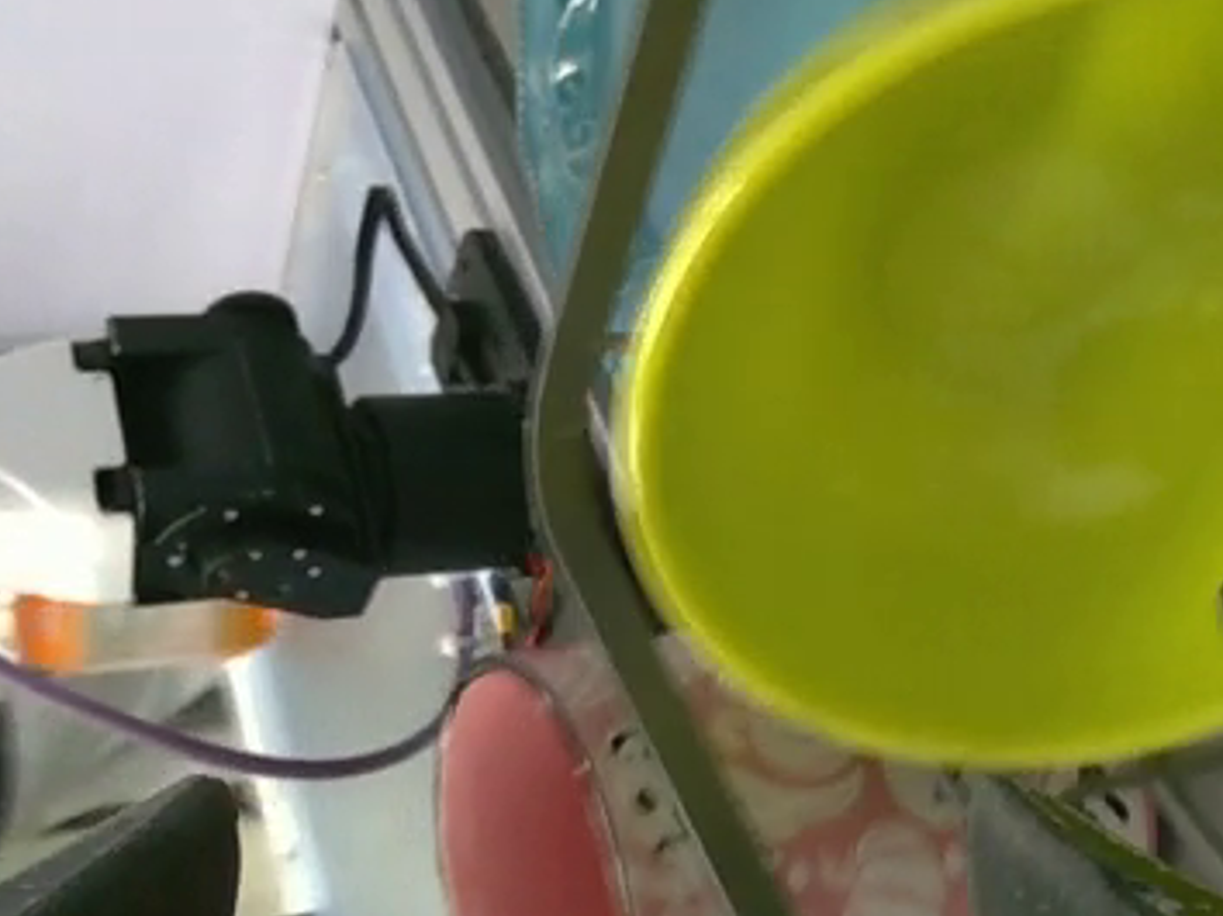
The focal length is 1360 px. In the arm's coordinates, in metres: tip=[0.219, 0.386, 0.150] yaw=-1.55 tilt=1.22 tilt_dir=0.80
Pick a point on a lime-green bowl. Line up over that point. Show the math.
Lime-green bowl: at (1031, 312)
Going straight down, the gripper lands at: (1072, 738)
Offset right in the image ≈ -0.005 m
Offset up in the image ≈ 0.056 m
Image right, in the arm's axes = (cos(yaw), sin(yaw)) = (cos(-1.55), sin(-1.55)) = (0.021, -1.000)
Image up, in the arm's axes = (-sin(yaw), cos(yaw)) = (1.000, 0.021)
Move = offset right × image right + offset up × image up = -0.005 × (0.021, -1.000) + 0.056 × (1.000, 0.021) = (0.056, 0.006) m
New position = tip + move = (0.219, 0.386) + (0.056, 0.006) = (0.275, 0.392) m
Distance to move = √(0.056² + 0.006²) = 0.056 m
Lined up to begin with (within 0.02 m)? 0.056 ≥ 0.02, so no
